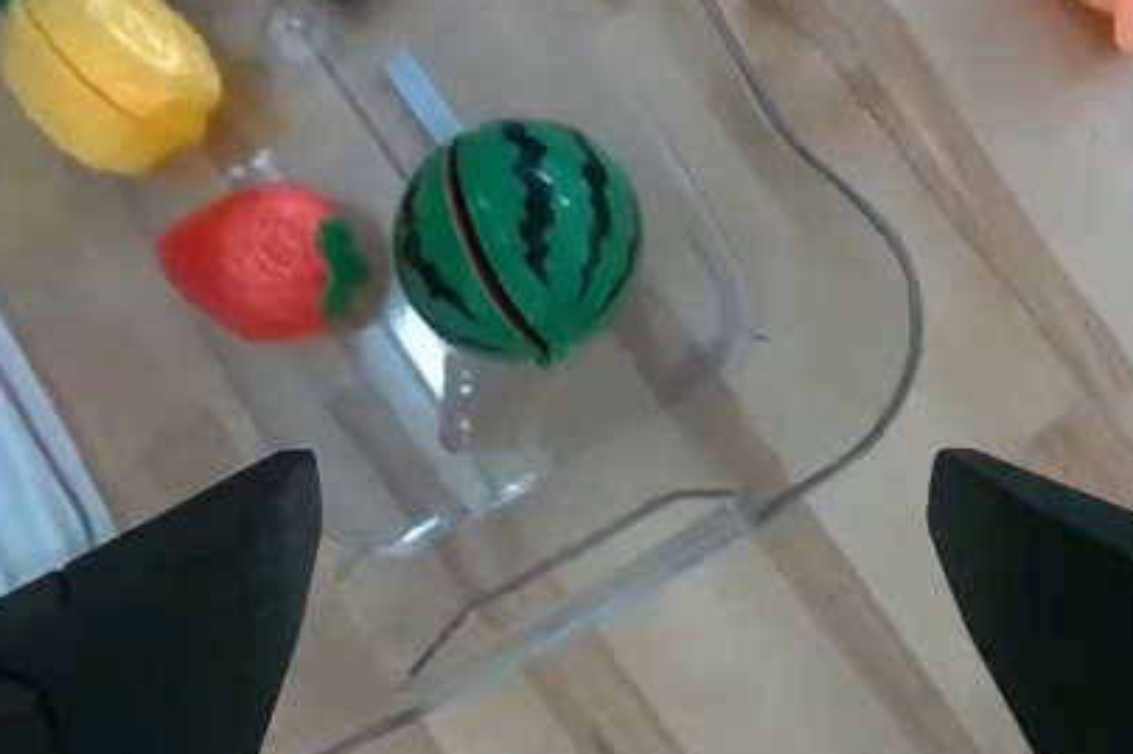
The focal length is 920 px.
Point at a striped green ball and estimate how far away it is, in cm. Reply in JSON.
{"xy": [517, 239], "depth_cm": 20.7}
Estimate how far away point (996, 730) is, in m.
0.267
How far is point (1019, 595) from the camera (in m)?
0.091
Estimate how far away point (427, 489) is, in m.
0.272
